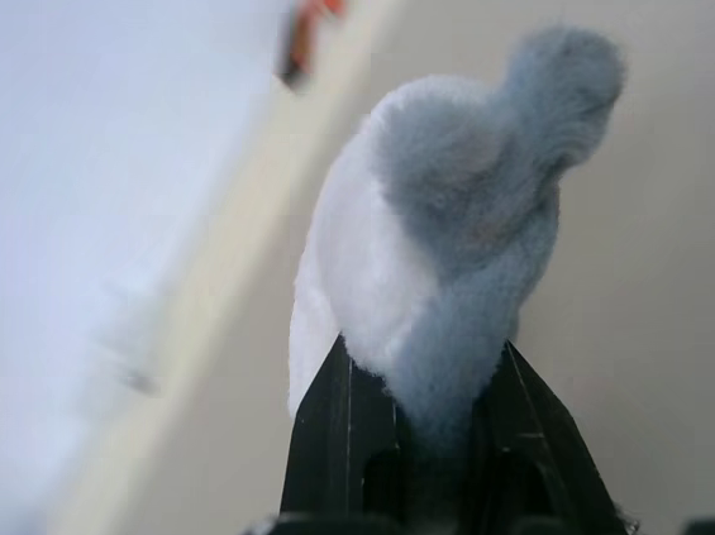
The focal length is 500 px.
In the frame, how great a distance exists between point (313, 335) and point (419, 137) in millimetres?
58

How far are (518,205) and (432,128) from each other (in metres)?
0.015

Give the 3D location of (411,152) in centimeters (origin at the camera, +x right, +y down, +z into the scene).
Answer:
(0.7, -1.4, 6.1)

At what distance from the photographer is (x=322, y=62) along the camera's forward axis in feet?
1.615

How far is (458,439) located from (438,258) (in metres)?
0.024

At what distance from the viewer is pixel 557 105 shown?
0.062 m

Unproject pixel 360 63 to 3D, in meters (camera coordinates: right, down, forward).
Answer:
(0.002, -0.169, 0.416)

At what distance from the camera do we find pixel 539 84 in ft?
0.205

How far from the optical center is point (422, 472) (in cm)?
6.5

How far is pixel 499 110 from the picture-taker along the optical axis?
63 millimetres

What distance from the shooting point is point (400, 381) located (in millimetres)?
64

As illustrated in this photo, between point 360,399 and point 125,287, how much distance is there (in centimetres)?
60.2

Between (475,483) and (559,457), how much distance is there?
0.44 inches

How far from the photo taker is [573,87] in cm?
6.2

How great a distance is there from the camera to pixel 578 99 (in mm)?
62

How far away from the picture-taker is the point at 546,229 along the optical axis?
6.5cm

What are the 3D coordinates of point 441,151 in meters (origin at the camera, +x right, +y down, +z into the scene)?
(0.010, -0.014, 0.060)
